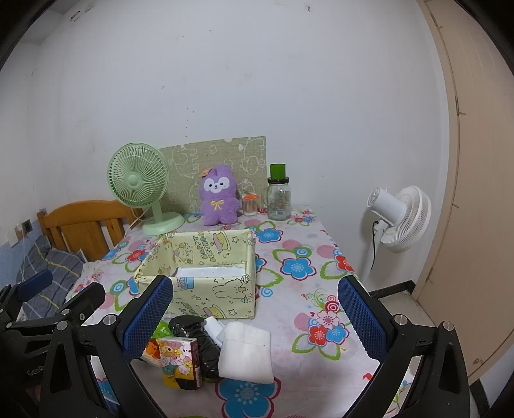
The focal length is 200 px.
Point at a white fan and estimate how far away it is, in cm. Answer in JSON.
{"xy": [405, 212], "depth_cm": 60.4}
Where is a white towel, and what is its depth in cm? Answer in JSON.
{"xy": [245, 356], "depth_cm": 21.2}
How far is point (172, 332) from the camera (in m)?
0.235
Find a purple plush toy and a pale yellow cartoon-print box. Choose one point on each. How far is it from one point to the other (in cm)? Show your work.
Purple plush toy: at (220, 206), depth ≈ 65.4 cm
Pale yellow cartoon-print box: at (202, 296), depth ≈ 28.1 cm
Difference in the image plane ≈ 16.6 cm
Depth difference = 65.4 − 28.1 = 37.3 cm
Straight-line distance = √(difference in the image plane² + depth difference²) = √(16.6² + 37.3²) = 40.8 cm
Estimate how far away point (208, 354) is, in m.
0.220
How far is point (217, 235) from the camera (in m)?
0.405
